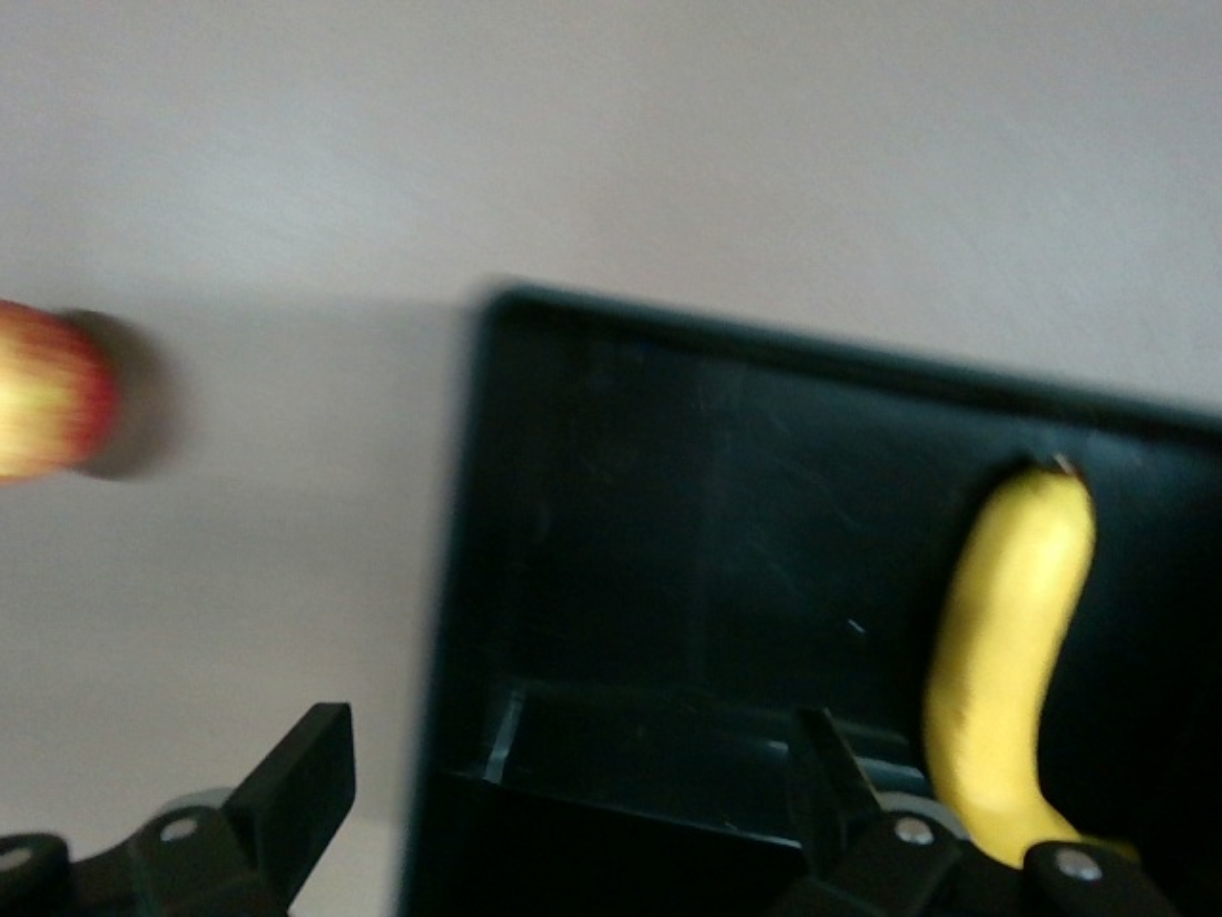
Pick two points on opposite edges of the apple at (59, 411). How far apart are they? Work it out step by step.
Actual size ≈ 6.0 cm
Edges: (59, 318), (59, 469)
Apparent size = 469 - 318 = 151 px
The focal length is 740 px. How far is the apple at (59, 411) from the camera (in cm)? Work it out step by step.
Distance from the camera = focal length · actual size / apparent size = 740 · 6.0 / 151 = 29.4 cm
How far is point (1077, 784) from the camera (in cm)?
32.9
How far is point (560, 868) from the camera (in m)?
0.317
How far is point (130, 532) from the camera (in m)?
0.338
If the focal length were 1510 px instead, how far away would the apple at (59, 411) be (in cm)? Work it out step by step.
Distance from the camera = focal length · actual size / apparent size = 1510 · 6.0 / 151 = 60.0 cm
